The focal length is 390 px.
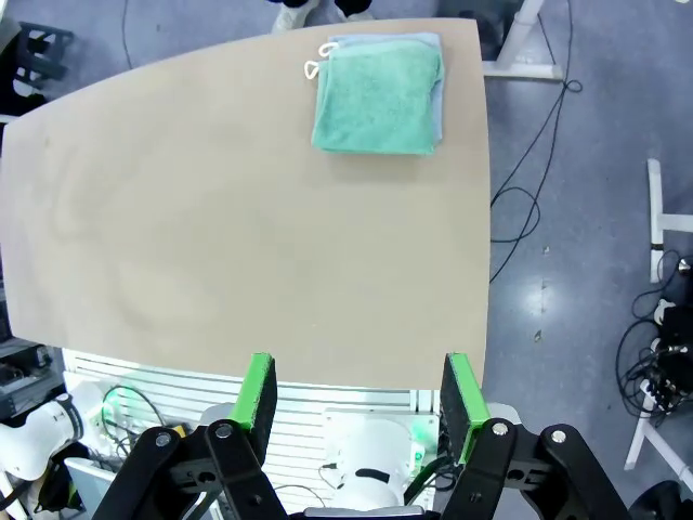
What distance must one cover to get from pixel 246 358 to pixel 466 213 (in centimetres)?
43.6

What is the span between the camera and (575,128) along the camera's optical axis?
4.214 ft

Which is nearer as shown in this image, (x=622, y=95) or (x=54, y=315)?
(x=54, y=315)

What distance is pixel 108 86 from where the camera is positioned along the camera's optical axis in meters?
0.654

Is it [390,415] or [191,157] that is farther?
[390,415]

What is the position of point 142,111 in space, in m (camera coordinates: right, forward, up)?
(-0.397, 0.644, 0.304)

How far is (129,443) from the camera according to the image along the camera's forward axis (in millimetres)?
889

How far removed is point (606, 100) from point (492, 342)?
1102mm

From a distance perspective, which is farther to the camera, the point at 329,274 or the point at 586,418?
the point at 586,418

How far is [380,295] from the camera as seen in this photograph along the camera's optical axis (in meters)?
0.601

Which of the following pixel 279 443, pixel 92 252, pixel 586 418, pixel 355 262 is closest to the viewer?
pixel 355 262

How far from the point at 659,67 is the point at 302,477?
203.4 cm

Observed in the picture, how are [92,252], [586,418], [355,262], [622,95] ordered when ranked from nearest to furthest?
[355,262] < [92,252] < [622,95] < [586,418]

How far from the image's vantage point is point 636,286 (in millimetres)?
1304

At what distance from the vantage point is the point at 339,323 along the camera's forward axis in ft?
2.032

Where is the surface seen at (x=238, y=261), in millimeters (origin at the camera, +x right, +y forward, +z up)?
(-183, 639, 12)

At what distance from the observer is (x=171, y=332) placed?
2.238ft

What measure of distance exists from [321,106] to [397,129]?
117 millimetres

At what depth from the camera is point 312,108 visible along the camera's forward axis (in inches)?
23.09

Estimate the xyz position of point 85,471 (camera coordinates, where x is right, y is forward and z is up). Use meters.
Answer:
(-0.767, 0.849, -0.591)

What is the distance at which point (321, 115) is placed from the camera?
0.540m

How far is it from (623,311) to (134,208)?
5.552ft

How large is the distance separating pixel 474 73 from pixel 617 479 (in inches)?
76.11
